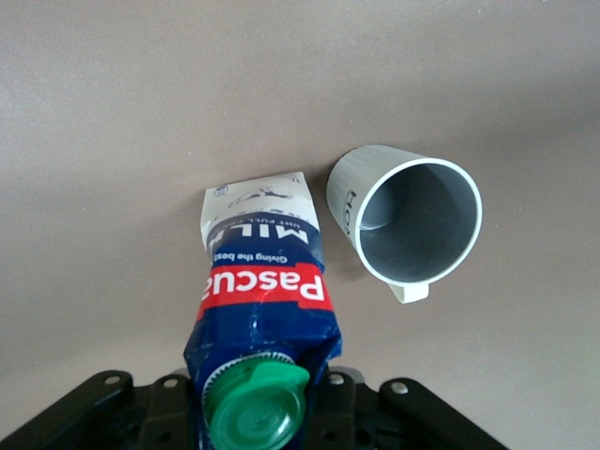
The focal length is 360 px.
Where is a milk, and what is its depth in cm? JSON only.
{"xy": [263, 320], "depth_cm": 11.3}
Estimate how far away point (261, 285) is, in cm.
12.5
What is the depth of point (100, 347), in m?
0.320
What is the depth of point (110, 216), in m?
0.285
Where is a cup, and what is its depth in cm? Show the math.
Location: (412, 221)
Edges: (348, 152), (460, 263)
Apparent span = √((460 − 348)² + (263 − 152)²) = 158 px
Real span ≈ 11.8 cm
Depth = focal length × real span ÷ apparent span = 360 × 11.8 ÷ 158 = 26.9 cm
